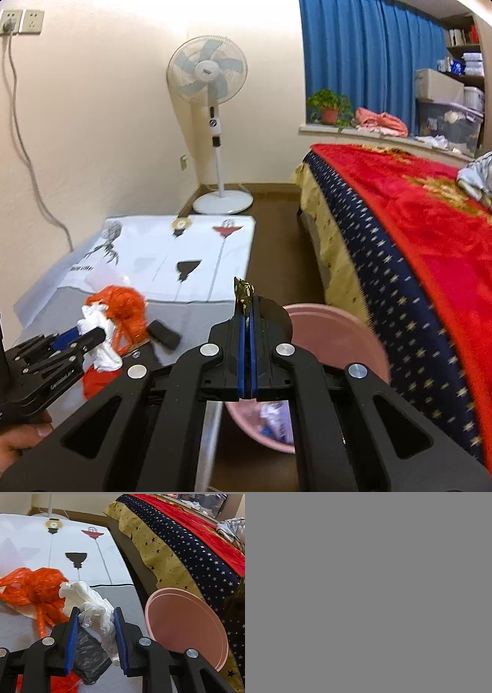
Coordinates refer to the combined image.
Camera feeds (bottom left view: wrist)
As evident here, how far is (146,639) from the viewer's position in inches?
3.39

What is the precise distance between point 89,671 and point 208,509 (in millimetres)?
2541

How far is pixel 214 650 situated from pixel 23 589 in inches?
17.86

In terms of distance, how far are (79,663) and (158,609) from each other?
0.282 m

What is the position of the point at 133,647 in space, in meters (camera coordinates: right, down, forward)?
(0.006, 0.030, 0.084)

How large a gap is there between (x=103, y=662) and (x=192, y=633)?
336mm

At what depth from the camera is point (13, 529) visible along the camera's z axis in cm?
36.6

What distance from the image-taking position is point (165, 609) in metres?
0.441

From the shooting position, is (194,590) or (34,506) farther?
(34,506)

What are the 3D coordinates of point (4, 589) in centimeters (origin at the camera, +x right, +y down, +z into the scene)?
(-17.9, -0.1, 19.5)

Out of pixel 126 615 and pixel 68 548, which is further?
pixel 68 548

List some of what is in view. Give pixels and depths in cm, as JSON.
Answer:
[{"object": "orange bag", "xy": [30, 588], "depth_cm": 20.5}]

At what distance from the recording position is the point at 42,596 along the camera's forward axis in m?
0.205

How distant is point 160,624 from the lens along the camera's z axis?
19.07 inches

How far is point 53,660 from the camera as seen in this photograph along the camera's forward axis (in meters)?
0.068

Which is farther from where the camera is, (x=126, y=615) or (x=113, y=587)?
(x=113, y=587)

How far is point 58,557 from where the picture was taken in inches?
13.70

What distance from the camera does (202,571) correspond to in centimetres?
43.4
